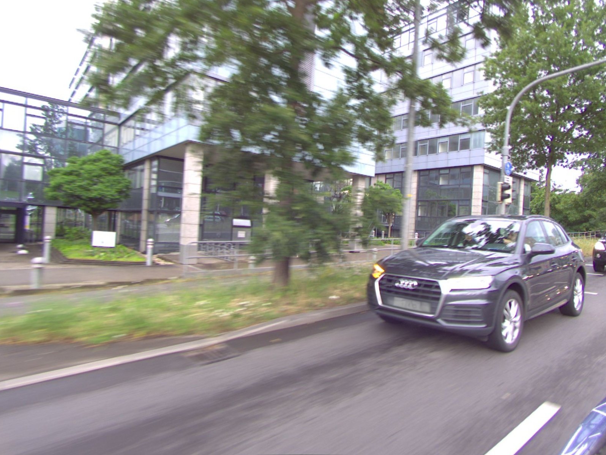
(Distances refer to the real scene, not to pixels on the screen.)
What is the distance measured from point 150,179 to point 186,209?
745cm

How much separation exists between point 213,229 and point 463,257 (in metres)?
23.0

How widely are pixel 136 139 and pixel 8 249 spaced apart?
33.3 feet

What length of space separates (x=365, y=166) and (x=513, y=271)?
22562 millimetres

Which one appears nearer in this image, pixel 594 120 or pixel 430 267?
pixel 430 267

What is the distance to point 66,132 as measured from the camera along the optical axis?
1113 inches

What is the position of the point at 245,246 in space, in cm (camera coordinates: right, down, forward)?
(-88, 27, 580)

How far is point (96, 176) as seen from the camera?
987 inches

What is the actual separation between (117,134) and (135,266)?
1726 cm

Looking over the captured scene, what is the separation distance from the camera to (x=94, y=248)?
19662 millimetres

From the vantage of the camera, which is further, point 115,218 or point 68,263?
point 115,218

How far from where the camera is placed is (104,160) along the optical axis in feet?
72.9

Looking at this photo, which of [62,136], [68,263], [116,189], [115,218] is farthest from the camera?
[115,218]

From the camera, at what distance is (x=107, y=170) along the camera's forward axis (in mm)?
22291

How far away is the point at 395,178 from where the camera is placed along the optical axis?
1908 inches

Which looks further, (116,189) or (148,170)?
(148,170)

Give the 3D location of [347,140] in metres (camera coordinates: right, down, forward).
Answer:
(0.76, -1.43, 6.44)

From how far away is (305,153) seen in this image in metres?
6.74

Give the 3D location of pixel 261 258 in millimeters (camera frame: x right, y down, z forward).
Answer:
(-722, 517, 6593)

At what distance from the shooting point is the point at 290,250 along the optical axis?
6.11 meters

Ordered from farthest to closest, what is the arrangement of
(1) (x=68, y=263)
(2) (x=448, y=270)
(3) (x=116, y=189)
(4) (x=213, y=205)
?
(3) (x=116, y=189) → (1) (x=68, y=263) → (4) (x=213, y=205) → (2) (x=448, y=270)

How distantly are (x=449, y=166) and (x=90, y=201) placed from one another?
3408cm

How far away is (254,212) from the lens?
788cm
